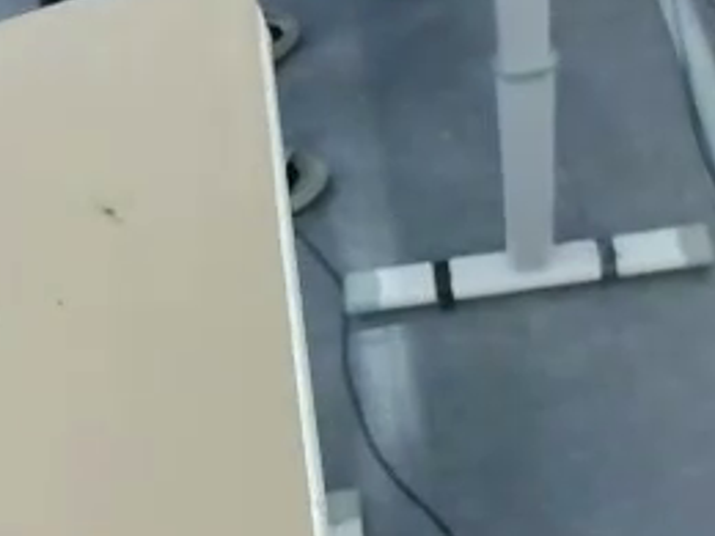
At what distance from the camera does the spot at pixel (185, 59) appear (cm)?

~45.4 cm.

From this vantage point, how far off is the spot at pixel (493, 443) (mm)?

~1249 mm.

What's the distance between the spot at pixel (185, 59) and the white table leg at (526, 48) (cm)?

~56.7 cm.

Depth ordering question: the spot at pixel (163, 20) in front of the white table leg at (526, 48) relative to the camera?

Yep.

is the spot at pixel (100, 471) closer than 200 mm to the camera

Nope.

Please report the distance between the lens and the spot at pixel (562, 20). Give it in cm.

~159.9 cm.

